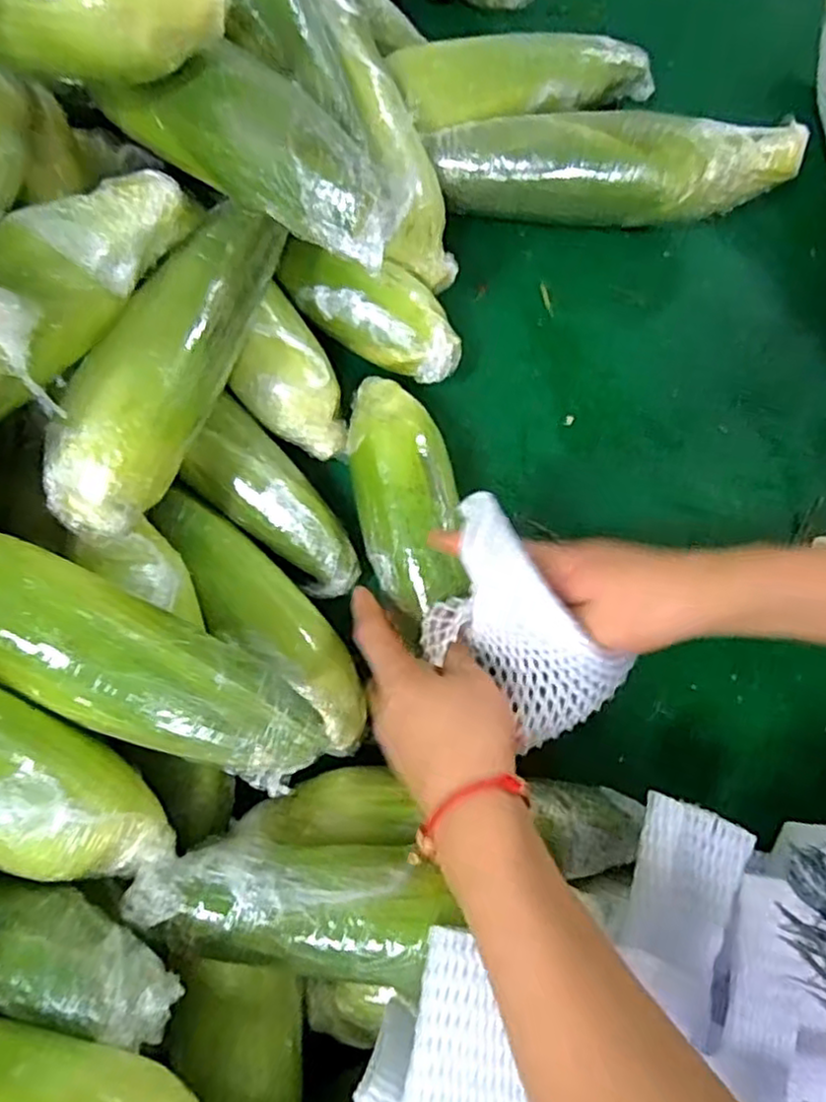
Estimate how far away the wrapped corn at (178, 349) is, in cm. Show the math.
Edges: (247, 209), (70, 532)
Physical size ≈ 18.9 cm
Size in pixels = √((247 - 70)² + (532 - 209)²) = 368 px
Focal length ≈ 690 px
Depth = focal length · physical size / size in pixels = 690 · 18.9 / 368 = 35.4 cm
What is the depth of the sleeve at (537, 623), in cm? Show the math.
Edges: (458, 505), (618, 688)
Physical size ≈ 12.6 cm
Size in pixels = √((618 - 458)² + (688 - 505)²) = 243 px
Depth = focal length · physical size / size in pixels = 690 · 12.6 / 243 = 35.8 cm
